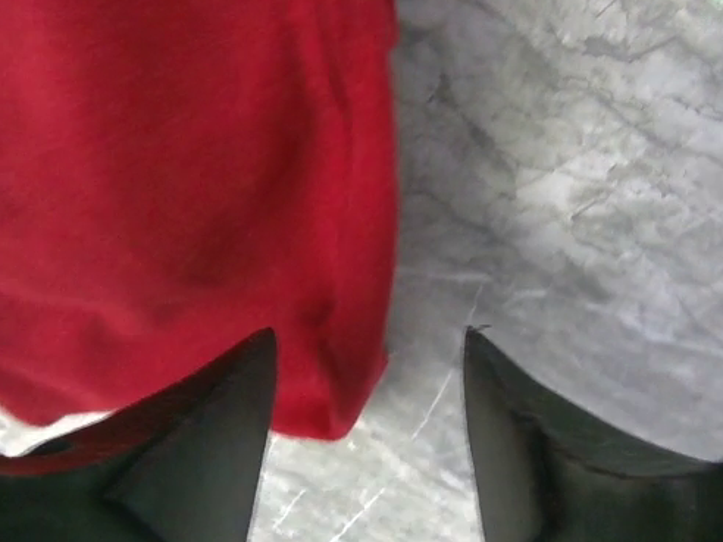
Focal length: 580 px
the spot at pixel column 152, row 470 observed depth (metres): 0.08
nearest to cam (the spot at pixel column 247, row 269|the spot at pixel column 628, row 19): spot at pixel column 628, row 19
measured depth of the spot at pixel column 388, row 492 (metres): 0.21
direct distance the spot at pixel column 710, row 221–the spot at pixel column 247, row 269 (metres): 0.10
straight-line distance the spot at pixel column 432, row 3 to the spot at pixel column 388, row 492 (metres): 0.16
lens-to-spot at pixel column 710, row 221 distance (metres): 0.12
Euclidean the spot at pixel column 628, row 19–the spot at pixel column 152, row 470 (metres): 0.11
